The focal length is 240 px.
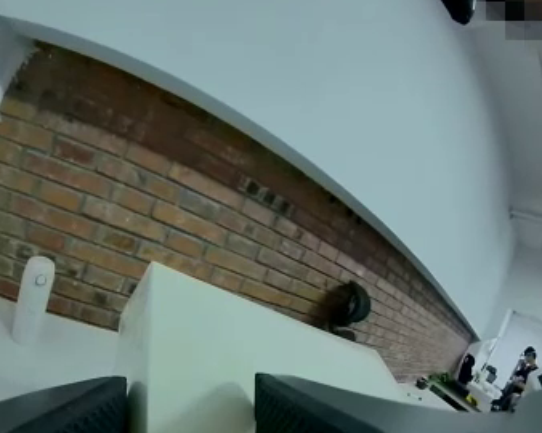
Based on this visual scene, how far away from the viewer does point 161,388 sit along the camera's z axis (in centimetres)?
7.2

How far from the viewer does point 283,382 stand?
80 millimetres

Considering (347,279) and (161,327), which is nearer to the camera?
(161,327)

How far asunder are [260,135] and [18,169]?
2.131 ft

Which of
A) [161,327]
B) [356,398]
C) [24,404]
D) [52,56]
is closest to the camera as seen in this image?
[24,404]

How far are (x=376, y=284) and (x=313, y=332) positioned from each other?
1.247 metres

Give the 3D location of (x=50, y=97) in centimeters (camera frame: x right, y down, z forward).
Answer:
(-52.5, -34.3, 43.5)

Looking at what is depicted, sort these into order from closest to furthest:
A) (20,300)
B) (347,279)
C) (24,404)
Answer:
(24,404)
(20,300)
(347,279)

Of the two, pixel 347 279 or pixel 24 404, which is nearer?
pixel 24 404

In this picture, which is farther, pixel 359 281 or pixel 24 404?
pixel 359 281

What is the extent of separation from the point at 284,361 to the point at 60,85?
0.757 m

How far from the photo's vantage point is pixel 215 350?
0.330 ft

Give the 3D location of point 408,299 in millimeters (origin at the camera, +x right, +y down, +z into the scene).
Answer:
(912, 493, 1521)

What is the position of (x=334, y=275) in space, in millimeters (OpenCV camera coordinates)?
(278, 243, 1057)

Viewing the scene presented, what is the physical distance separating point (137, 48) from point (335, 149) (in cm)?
58.2

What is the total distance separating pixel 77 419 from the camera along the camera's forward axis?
35 millimetres

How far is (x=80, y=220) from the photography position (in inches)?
19.90

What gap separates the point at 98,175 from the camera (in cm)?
52.6

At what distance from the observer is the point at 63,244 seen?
0.480 m

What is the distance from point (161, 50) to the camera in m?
0.453

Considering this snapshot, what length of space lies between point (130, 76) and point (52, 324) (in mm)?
720

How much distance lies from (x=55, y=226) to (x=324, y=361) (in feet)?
2.213

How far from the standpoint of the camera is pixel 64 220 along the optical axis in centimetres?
48.0
